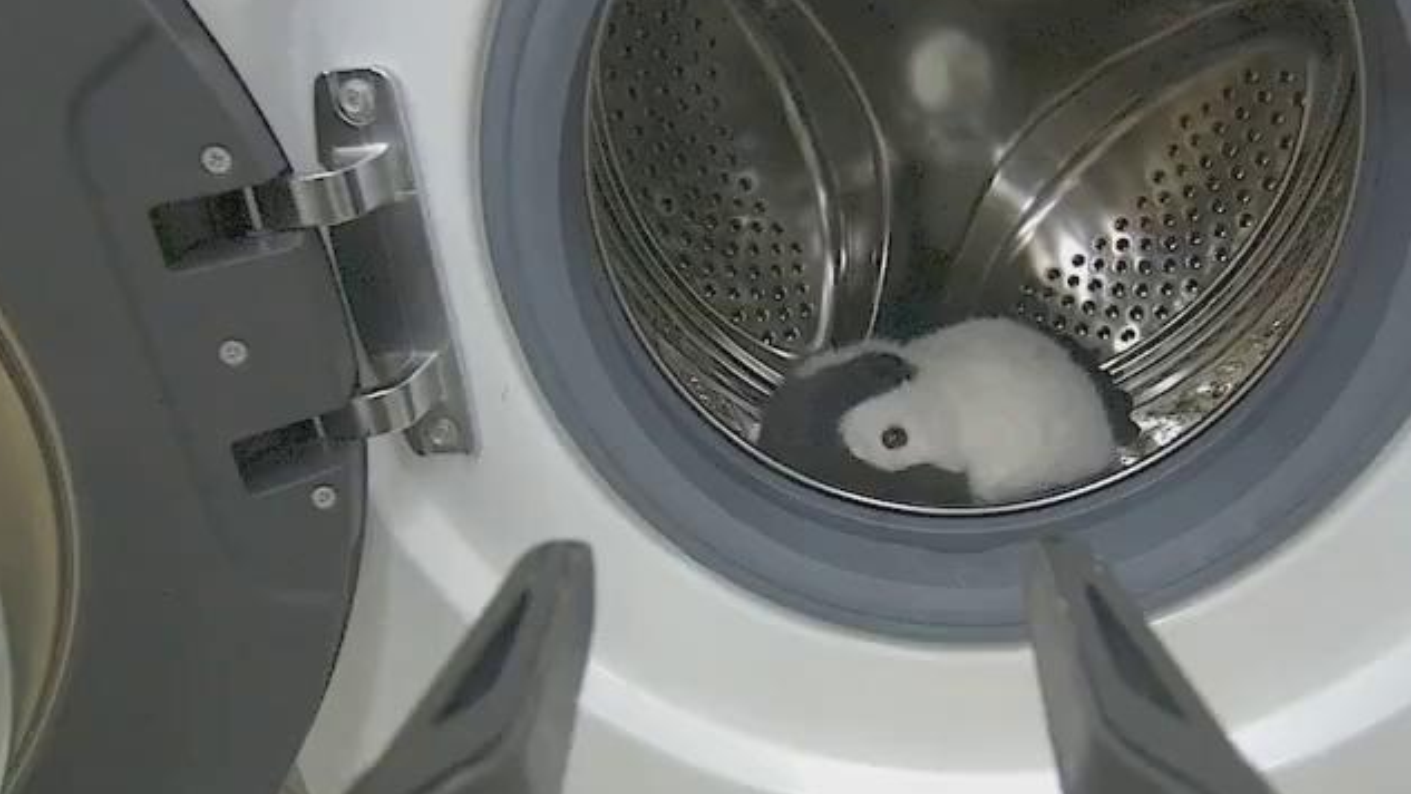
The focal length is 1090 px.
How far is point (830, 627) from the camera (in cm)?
45.7
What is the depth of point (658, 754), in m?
0.470
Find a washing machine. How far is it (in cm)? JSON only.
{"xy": [181, 163], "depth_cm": 30.9}
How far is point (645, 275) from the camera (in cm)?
45.6
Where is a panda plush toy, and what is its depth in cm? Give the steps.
Pixel: (964, 449)
Endpoints: (770, 455), (1115, 386)
Size in pixels = √((1115 − 770)² + (455 − 386)²) = 352 px
Physical size ≈ 16.0 cm
Depth = focal length × physical size ÷ size in pixels = 1090 × 16.0 ÷ 352 = 49.5 cm
